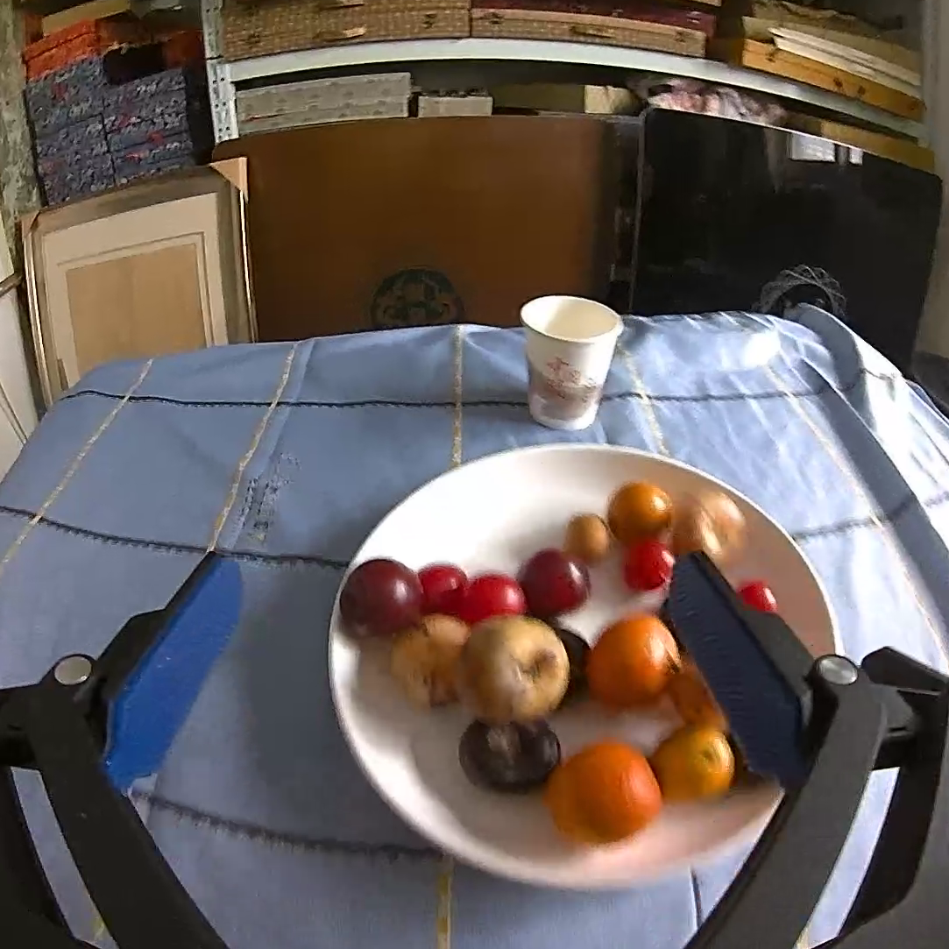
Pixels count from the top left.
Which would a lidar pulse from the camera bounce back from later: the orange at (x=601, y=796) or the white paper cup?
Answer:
The white paper cup.
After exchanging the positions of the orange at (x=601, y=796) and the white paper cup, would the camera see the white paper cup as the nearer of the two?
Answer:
Yes.
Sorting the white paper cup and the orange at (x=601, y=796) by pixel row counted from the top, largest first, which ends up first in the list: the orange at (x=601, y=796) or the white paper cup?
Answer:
The orange.
